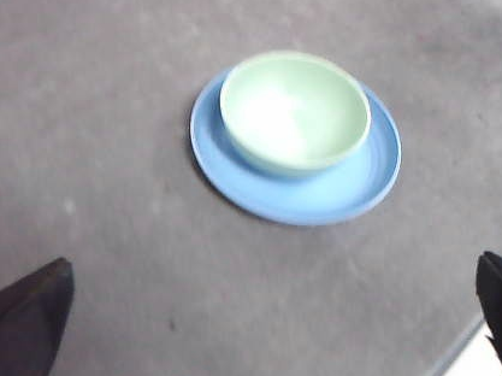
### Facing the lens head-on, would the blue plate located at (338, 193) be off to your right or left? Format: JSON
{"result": "left"}

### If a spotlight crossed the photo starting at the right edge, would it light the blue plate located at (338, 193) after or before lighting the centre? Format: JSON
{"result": "before"}

